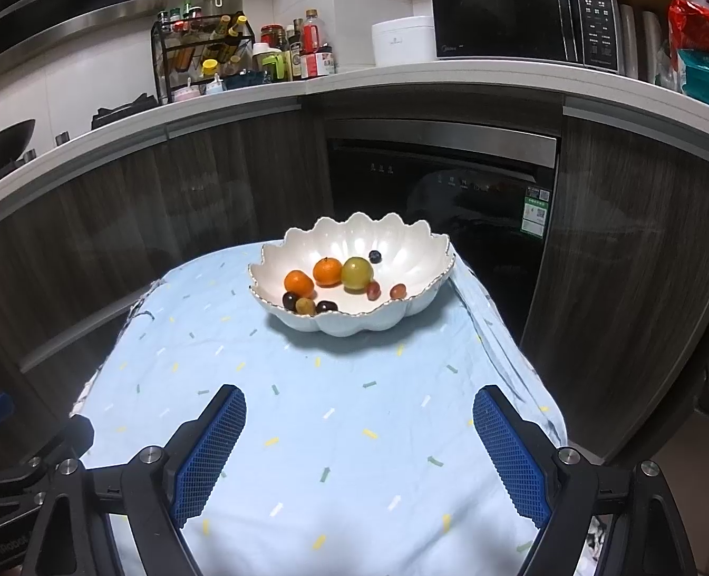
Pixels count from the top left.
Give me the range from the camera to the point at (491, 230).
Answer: I'd say 558 mm.
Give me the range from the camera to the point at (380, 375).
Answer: I'd say 339 mm.
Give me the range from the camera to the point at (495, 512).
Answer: I'd say 187 mm.
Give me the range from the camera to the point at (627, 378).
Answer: I'd say 419 mm.
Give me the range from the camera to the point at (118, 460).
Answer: I'd say 244 mm.
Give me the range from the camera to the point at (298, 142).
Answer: I'd say 792 mm.
